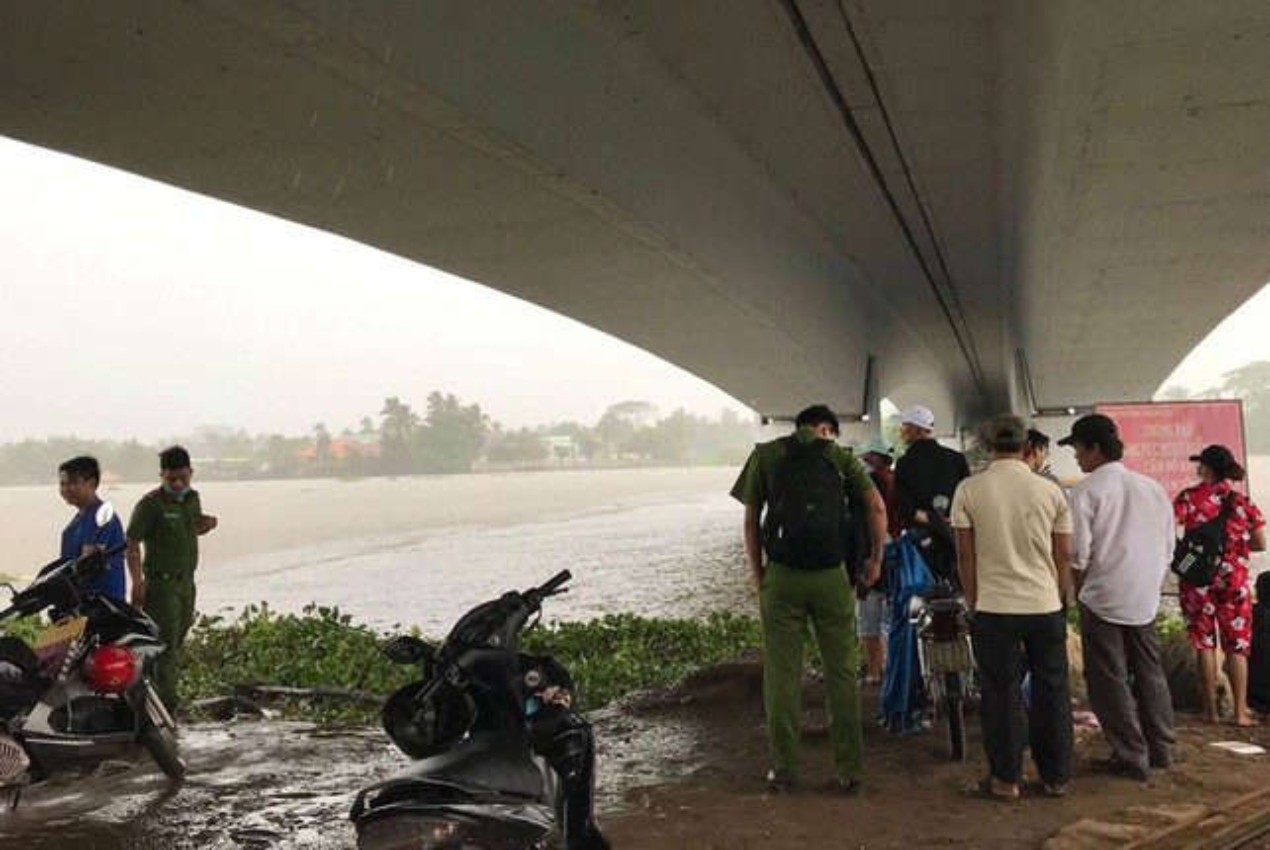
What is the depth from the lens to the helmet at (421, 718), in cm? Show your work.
Opposite edges: (380, 718), (475, 718)
Real size across the line of sight ≈ 27.1 cm
Size in the image = 475 − 380 = 95 px
Focal length ≈ 1060 px
Distance from the camera = focal length × real size ÷ size in the image = 1060 × 27.1 ÷ 95 = 302.4 cm
